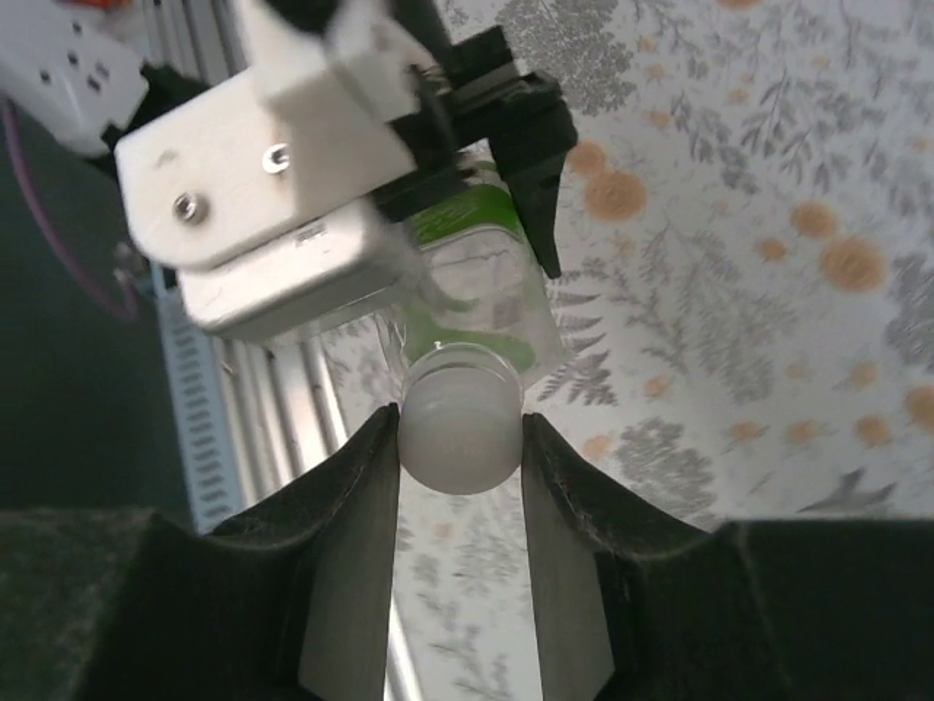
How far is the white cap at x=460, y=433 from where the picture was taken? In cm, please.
It's 13.7 centimeters away.
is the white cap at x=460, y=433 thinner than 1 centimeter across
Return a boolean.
false
